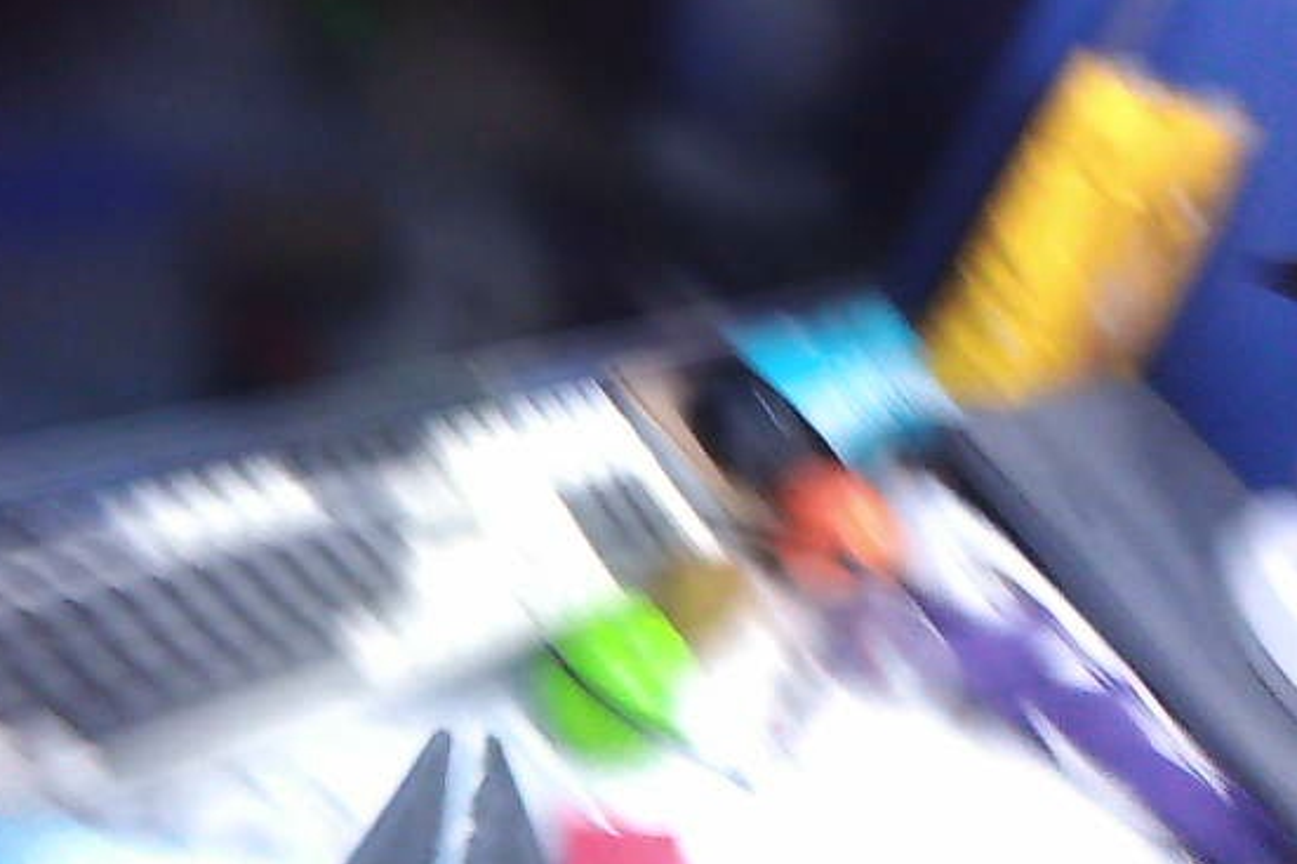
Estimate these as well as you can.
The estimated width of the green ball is 8.1 centimeters.
